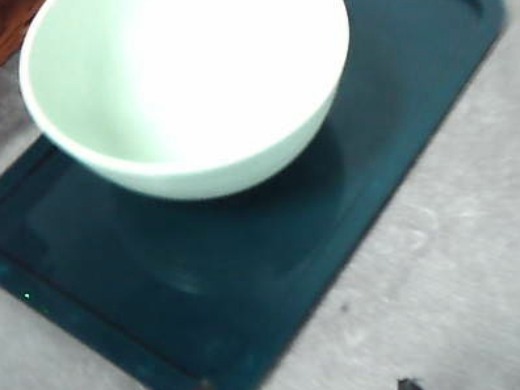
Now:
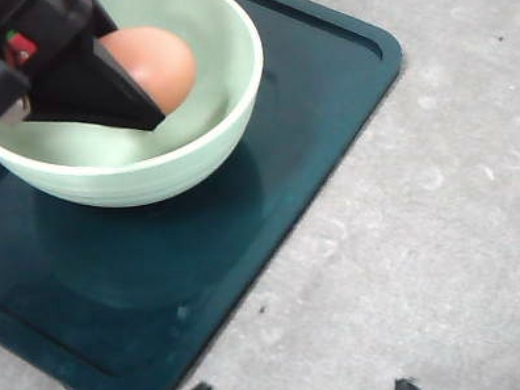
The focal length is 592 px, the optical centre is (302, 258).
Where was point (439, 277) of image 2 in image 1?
out of view
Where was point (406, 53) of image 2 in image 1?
[509, 6]
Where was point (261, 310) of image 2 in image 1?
[344, 308]
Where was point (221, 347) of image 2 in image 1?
[301, 348]
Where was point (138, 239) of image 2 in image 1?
[215, 229]
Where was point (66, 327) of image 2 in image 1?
[144, 324]
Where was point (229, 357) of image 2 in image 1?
[309, 360]
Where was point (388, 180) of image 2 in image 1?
[485, 160]
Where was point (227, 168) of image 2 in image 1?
[307, 149]
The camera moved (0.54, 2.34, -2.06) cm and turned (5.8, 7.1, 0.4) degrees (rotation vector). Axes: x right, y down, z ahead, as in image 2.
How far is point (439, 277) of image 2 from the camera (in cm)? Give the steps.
Same point in image 1: out of view, so can't triangulate
Depth ≈ 28.5 cm
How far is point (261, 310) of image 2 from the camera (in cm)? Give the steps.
Same point in image 1: (344, 308)
Lens distortion: small
Without the rotation = (344, 308) rotated by (-5.8, -7.1, -0.4) degrees = (271, 369)
Parallax in y = 369 - 310 = 59 px
Pixels from centre = 369 - 258 = 111 px
Depth = (focal length · move down - pixels from centre · move ahead) / parallax = (592 · 2.34 - 111 · (-2.06)) / 59 = (1385.28 - (-228.66)) / 59 = 1613.94 / 59 = 27.4 cm
